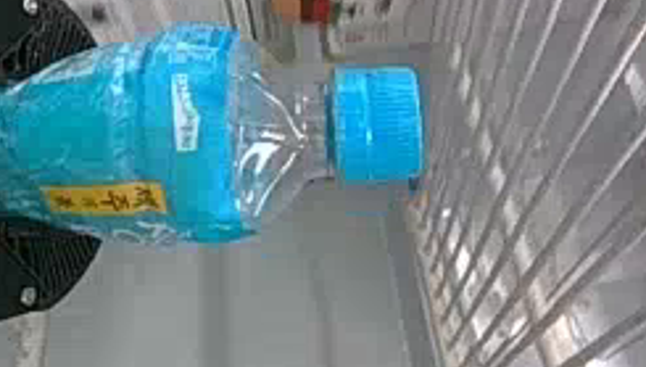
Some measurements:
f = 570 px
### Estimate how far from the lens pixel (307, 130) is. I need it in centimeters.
11.5

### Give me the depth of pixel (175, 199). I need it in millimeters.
107

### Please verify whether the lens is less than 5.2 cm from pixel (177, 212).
no

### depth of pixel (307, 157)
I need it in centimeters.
11.6

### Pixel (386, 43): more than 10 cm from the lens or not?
yes

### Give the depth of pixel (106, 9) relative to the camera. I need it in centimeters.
27.1

